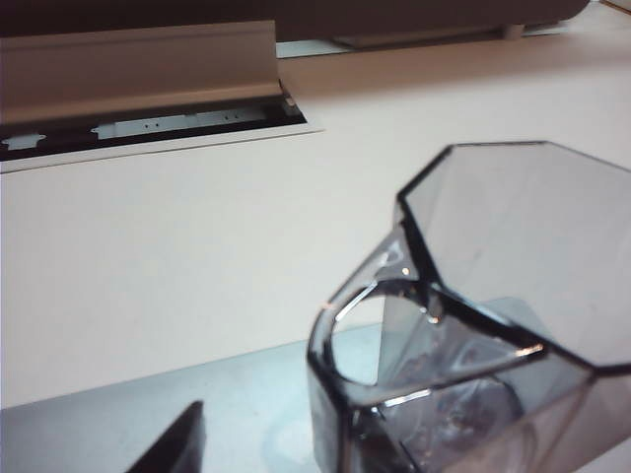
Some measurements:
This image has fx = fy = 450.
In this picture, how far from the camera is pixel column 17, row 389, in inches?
Depth: 7.9 inches.

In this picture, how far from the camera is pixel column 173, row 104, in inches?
Depth: 16.2 inches.

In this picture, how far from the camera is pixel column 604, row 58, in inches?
Depth: 21.2 inches.

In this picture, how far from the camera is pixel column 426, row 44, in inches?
Depth: 21.4 inches.

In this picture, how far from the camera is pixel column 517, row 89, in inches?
Depth: 18.2 inches.

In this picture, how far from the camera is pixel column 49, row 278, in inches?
Depth: 9.9 inches.

